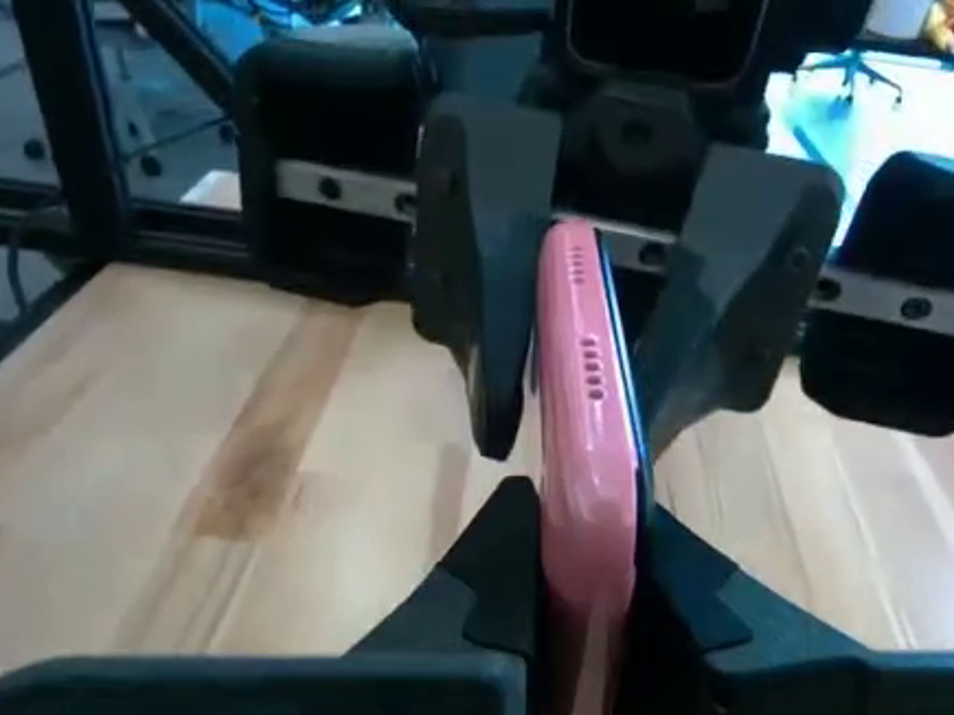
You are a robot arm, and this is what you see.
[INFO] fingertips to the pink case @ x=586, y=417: 2.9 centimeters
